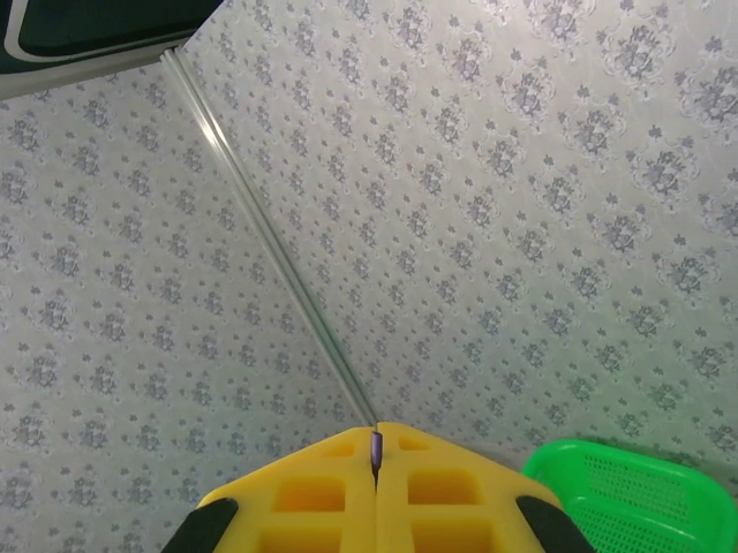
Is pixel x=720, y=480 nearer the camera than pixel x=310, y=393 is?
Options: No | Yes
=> Yes
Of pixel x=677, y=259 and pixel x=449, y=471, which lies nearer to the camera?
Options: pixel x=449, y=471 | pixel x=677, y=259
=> pixel x=449, y=471
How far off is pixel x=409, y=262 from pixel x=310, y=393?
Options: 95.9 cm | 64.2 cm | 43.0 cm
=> 43.0 cm
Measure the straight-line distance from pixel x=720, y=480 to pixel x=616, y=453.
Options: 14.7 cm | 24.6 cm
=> 14.7 cm
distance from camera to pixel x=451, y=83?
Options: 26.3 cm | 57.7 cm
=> 57.7 cm
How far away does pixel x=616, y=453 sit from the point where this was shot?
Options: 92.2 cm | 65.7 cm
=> 65.7 cm
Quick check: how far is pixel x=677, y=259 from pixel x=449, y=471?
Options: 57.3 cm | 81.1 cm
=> 57.3 cm
